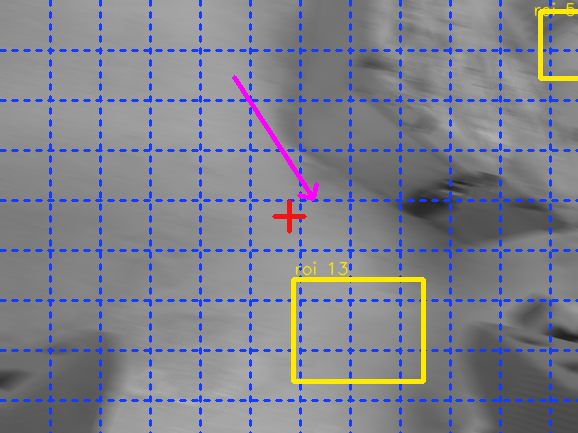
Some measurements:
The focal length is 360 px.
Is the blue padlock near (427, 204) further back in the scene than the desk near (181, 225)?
yes
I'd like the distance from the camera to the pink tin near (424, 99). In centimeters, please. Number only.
19.9
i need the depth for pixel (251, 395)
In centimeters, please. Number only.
18.9
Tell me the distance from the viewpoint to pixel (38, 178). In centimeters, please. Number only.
16.0
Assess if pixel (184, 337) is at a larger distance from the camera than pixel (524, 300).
no
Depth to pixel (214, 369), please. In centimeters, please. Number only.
18.2
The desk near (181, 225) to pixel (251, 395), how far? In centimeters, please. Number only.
9.9
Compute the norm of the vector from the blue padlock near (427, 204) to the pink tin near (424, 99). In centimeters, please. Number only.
9.3
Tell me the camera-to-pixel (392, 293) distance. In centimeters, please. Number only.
27.0
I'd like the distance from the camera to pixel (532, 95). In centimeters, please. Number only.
30.9
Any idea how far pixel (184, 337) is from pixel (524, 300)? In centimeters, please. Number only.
37.0
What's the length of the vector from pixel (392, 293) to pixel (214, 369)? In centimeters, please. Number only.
14.9
